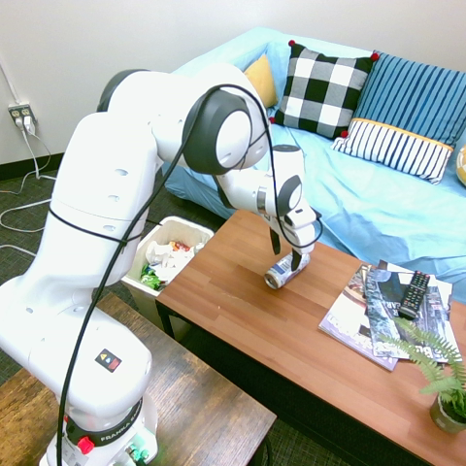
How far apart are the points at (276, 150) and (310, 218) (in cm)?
18.3
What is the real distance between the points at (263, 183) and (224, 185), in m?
0.085
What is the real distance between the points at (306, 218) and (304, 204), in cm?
4.7
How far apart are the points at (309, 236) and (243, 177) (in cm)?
22.3
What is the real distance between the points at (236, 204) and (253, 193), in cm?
5.6
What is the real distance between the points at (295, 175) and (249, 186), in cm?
10.8
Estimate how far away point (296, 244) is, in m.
0.974
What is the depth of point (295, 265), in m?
1.047
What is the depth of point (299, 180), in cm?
87.0
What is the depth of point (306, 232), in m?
0.938
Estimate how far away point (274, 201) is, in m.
0.835
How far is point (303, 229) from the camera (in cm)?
93.6
